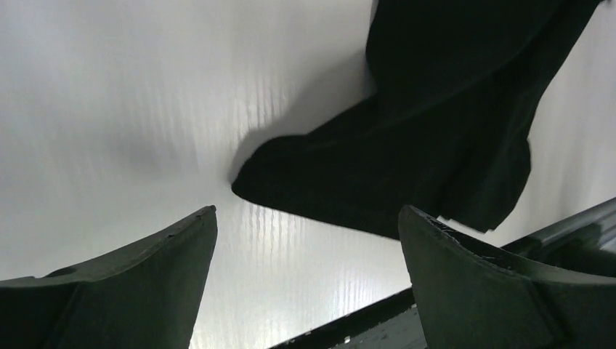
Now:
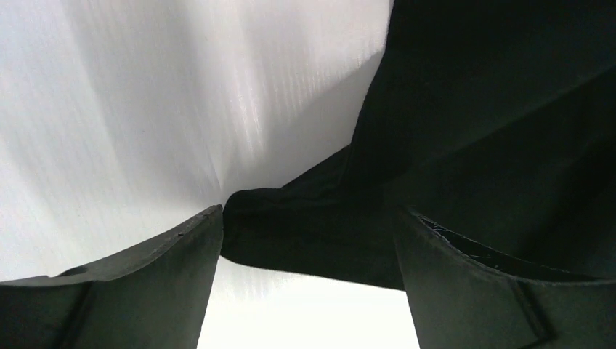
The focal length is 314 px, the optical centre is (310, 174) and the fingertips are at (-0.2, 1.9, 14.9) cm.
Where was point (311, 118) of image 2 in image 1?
[321, 86]
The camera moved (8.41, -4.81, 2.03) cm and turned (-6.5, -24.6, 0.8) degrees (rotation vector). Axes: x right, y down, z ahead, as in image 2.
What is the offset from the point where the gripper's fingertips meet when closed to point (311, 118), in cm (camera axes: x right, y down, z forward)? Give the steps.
Same point in image 1: (321, 86)
Lens distortion: small
With the camera's turn undone = (321, 86) rotated by (6.5, 24.6, -0.8) degrees = (469, 31)
Shift in x = 469 - 311 = 158 px
Pixels from centre = 469 - 310 = 159 px
Depth = (focal length * move right - pixels from centre * move ahead) / shift = (314 * 8.41 - 159 * 2.03) / 158 = (2640.74 - 322.77) / 158 = 2317.97 / 158 = 14.7 cm
Right of the camera = (x - centre x) * depth / focal length = (311 - 310) * 14.7 / 314 = 0.0 cm
Down from the camera = (y - centre y) * depth / focal length = (118 - 174) * 14.7 / 314 = -2.6 cm
Offset = (right, down, depth) - fingertips = (0.0, -2.6, 14.7) - (-0.2, 1.9, 14.9) = (0.2, -4.5, -0.2) cm
Would closing now pinch that exact spot? no
